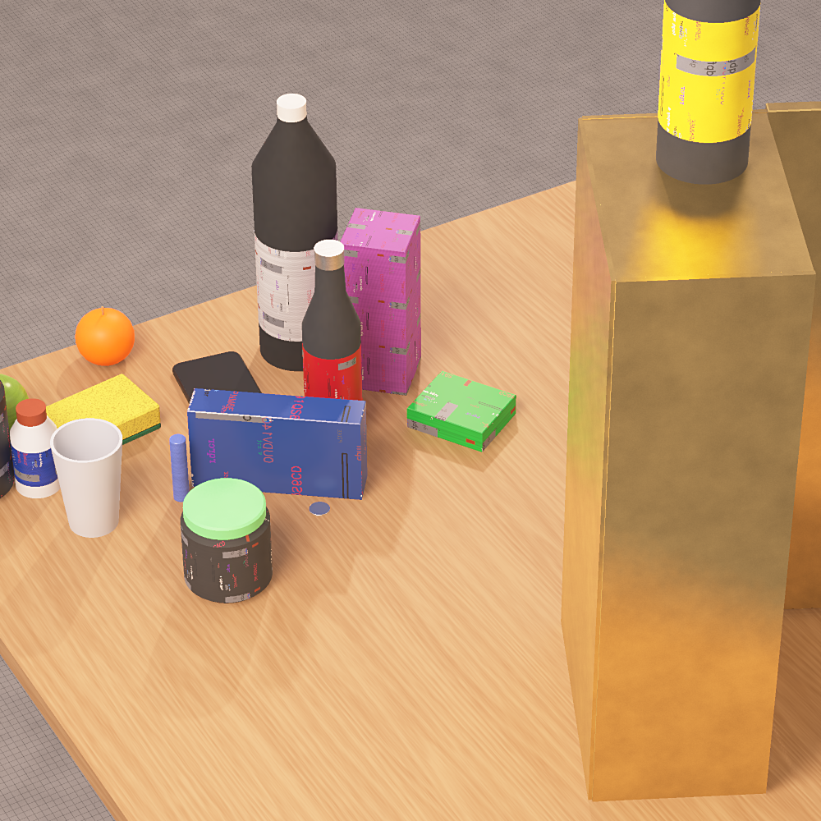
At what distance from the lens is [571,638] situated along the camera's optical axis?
2.69 meters

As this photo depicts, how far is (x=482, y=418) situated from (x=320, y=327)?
207 mm

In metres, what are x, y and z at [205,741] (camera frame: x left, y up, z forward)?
(0.188, -0.304, 2.651)

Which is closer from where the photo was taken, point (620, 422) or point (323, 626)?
point (620, 422)

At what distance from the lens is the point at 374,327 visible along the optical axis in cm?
302.2

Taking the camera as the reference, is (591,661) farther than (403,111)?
No

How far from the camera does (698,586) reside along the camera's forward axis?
8.001 feet

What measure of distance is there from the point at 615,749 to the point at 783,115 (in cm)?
57.5

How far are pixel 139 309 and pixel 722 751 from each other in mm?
2275

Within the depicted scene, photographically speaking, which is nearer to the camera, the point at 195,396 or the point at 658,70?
the point at 195,396

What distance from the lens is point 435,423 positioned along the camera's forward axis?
2999 millimetres

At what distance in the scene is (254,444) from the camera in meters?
2.90

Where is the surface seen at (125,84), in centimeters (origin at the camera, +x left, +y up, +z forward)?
(51.7, 59.1, 523.0)

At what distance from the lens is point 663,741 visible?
254.7cm

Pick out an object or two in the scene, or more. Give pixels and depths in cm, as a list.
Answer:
- box (385,295): 299.4 cm

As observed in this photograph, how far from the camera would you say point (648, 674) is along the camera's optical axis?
8.191 feet

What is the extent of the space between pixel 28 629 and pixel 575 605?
537 millimetres

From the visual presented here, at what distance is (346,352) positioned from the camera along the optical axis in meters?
2.93
